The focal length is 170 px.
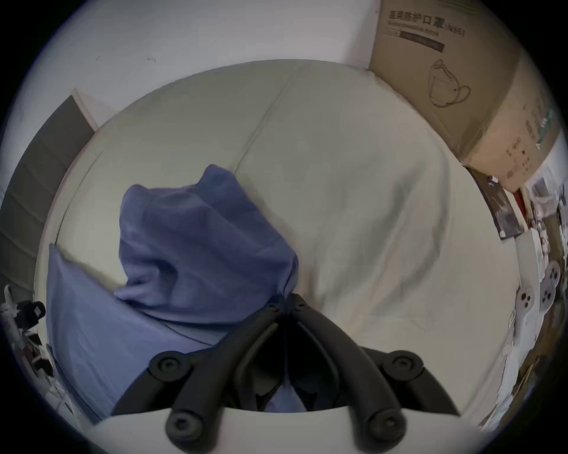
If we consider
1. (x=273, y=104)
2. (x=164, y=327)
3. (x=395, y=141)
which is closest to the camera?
(x=164, y=327)

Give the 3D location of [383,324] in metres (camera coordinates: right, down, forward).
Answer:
(0.077, 0.075, 0.101)

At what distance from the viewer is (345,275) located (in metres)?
0.119

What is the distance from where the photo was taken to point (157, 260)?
0.372 feet

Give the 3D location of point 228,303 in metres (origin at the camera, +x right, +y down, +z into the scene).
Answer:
(-0.039, 0.054, 0.107)

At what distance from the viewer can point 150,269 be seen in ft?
0.365

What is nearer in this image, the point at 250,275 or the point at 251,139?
the point at 250,275

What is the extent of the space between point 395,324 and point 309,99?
330mm

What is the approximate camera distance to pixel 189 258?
11.7 cm

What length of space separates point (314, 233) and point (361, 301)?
0.213 feet

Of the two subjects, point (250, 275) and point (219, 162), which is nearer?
point (250, 275)

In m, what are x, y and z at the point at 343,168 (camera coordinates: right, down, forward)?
(0.062, -0.062, 0.163)

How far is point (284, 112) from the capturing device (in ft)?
0.700

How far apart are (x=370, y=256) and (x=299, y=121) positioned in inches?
7.62

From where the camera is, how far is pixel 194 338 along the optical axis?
9.5cm

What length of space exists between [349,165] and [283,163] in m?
0.071

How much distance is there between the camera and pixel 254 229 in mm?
129

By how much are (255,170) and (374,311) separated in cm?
16.7

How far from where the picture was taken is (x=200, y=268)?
0.114 m

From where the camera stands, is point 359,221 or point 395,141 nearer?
point 359,221

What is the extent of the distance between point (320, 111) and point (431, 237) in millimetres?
227

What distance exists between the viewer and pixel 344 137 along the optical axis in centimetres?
18.6

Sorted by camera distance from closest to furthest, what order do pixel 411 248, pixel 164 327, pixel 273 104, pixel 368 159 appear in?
pixel 164 327, pixel 411 248, pixel 368 159, pixel 273 104
